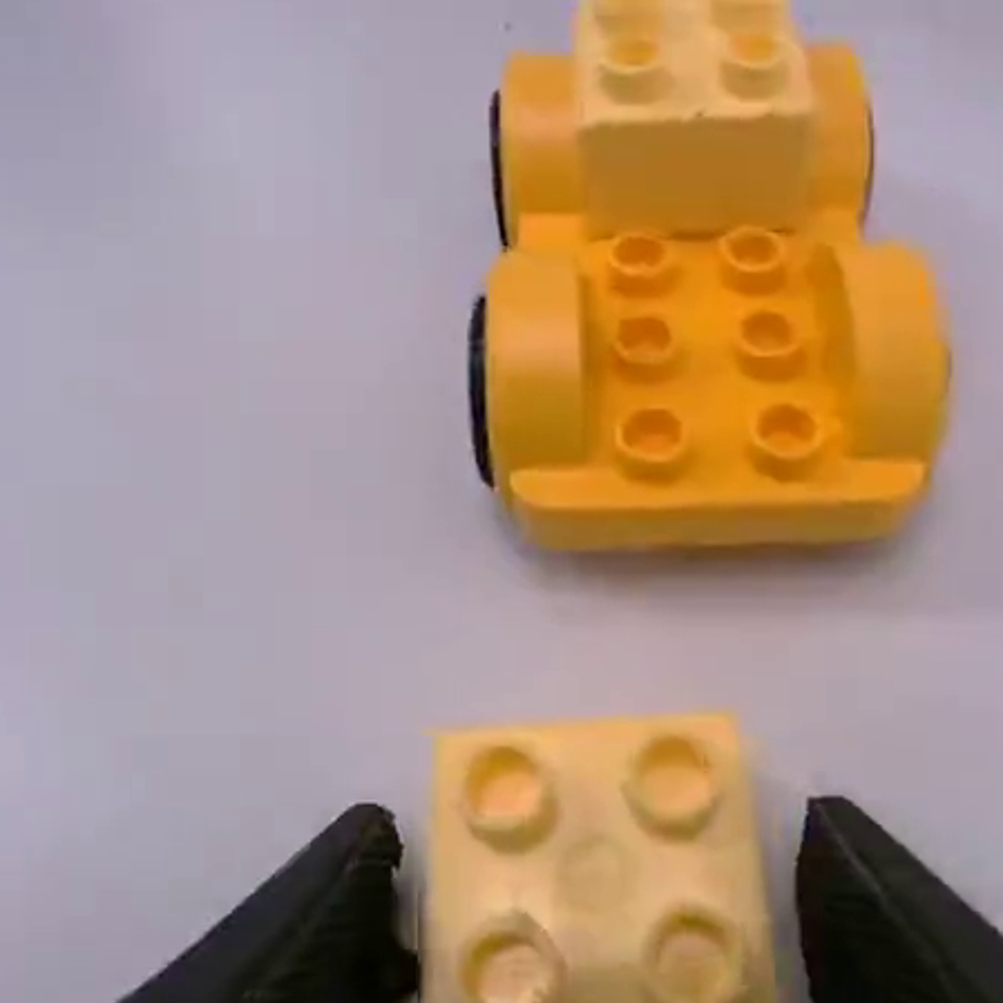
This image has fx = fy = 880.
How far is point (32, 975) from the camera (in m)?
0.097
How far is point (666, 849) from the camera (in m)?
0.084
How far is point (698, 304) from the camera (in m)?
0.121
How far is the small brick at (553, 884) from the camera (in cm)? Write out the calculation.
Physical size: about 3.2 cm
Edge pixels: (425, 884), (765, 884)
Size in the image = 765 - 425 = 340 px
Distance from the camera = focal length * physical size / size in the image = 880 * 3.2 / 340 = 8.3 cm
